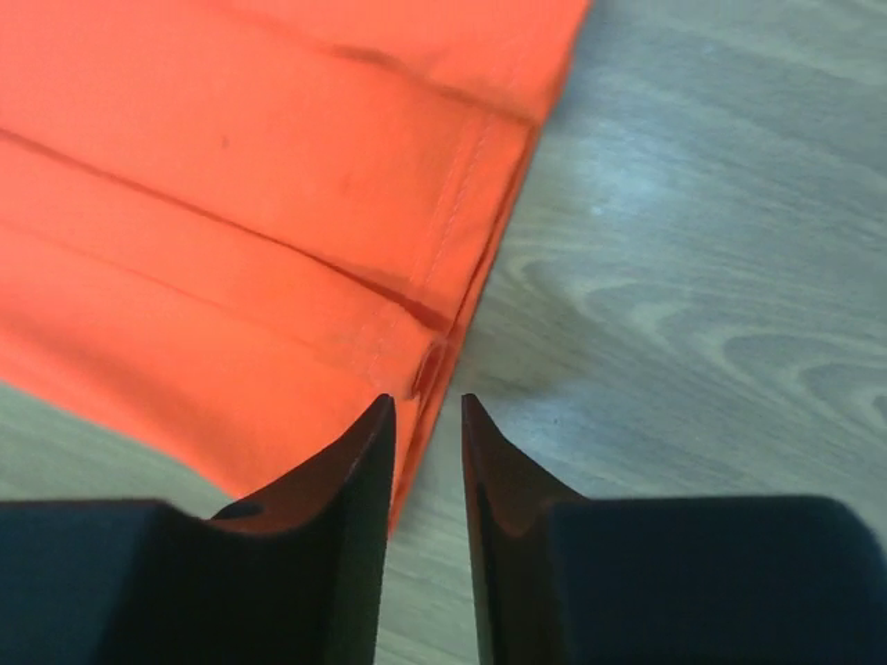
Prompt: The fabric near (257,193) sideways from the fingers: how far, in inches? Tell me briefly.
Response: About 2.2 inches left, I think.

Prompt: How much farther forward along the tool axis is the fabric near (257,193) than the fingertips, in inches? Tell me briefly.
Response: It's 2.7 inches.

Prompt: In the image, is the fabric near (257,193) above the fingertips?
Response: Yes.

